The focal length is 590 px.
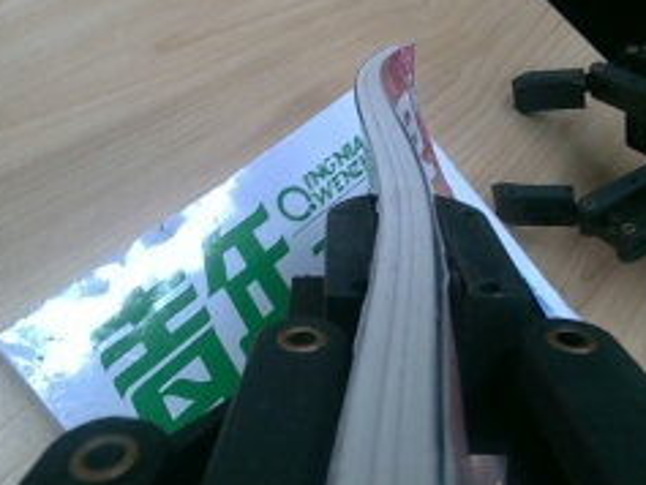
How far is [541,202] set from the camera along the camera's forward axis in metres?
0.280

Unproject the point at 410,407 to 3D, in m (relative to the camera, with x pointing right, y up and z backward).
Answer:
(0.009, -0.017, -0.062)

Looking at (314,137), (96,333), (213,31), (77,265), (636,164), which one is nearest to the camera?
(96,333)

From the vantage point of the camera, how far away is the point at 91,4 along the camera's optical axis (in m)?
0.266

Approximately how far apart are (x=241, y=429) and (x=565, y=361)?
0.037m

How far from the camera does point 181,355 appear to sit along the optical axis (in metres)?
0.200

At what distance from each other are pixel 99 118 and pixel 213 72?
6.0 centimetres

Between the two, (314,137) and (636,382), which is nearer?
(636,382)

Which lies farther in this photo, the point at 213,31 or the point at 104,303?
the point at 213,31

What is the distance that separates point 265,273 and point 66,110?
108mm

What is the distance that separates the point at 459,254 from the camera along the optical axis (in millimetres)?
87

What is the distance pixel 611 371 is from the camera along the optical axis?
0.065 metres

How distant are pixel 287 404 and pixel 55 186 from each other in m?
0.194

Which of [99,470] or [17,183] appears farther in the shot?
[17,183]

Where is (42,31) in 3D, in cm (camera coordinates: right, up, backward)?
(-12.0, 9.1, -25.1)

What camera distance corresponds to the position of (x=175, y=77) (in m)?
0.267

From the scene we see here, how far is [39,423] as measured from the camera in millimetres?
193

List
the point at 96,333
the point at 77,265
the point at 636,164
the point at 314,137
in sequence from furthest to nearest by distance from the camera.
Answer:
1. the point at 636,164
2. the point at 314,137
3. the point at 77,265
4. the point at 96,333

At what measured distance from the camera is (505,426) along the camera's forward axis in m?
0.081

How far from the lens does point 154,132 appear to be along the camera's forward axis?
0.252m

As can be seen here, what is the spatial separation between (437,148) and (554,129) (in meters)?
0.101

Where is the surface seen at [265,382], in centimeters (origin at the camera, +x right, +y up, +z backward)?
(-0.6, -1.5, -6.5)

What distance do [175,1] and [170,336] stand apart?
17.4 cm
